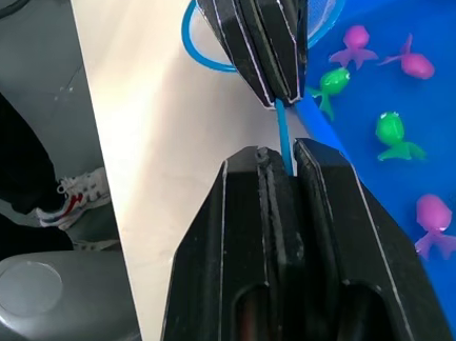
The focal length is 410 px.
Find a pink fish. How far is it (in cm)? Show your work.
Position in the image: (435, 216)
Endpoints: (416, 203), (449, 256)
Size in the image = sqrt((449 - 416)^2 + (256 - 203)^2) = 62 px
True size ≈ 3.3 cm
Distance from the camera = focal length * true size / size in the image = 410 * 3.3 / 62 = 21.8 cm
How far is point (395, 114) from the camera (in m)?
0.273
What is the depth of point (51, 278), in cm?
39.4
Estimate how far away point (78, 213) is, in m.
1.008
